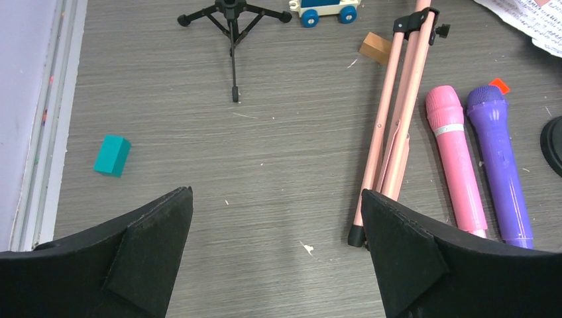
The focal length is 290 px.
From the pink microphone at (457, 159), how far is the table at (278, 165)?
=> about 0.239 meters
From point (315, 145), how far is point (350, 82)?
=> about 0.121 meters
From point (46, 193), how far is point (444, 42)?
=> about 0.642 meters
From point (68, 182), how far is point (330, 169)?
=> about 0.354 meters
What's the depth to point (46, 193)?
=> about 0.376 meters
